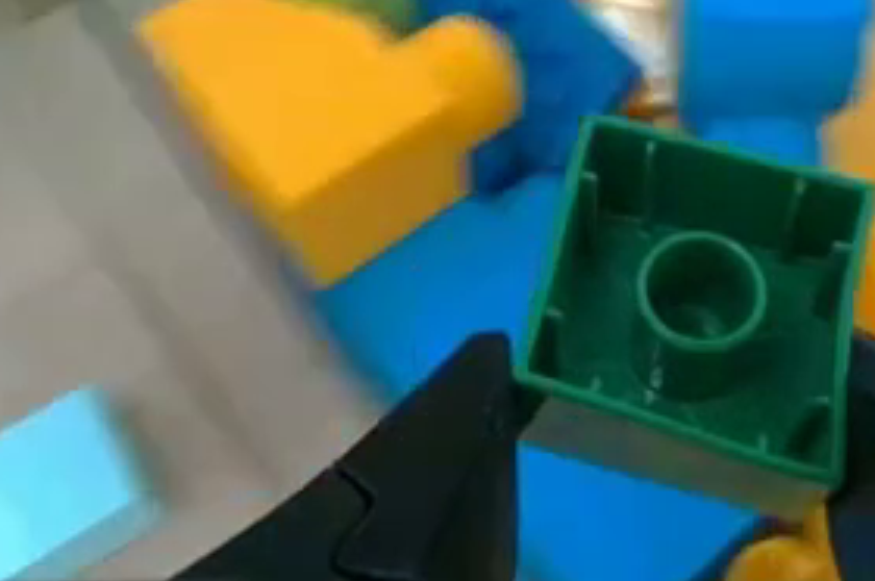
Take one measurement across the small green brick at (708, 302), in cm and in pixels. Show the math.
Real size ≈ 3.5 cm
Opposite edges: (663, 479), (746, 158)
Size in pixels = √((746 − 663)² + (479 − 158)²) = 332 px
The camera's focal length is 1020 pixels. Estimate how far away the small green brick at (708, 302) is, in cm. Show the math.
Distance = focal length × real size / size in pixels = 1020 × 3.5 / 332 = 10.8 cm
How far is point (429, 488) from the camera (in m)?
0.07
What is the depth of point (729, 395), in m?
0.11
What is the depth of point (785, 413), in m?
0.10
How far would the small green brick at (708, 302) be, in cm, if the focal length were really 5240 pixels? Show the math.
Distance = focal length × real size / size in pixels = 5240 × 3.5 / 332 = 55.2 cm
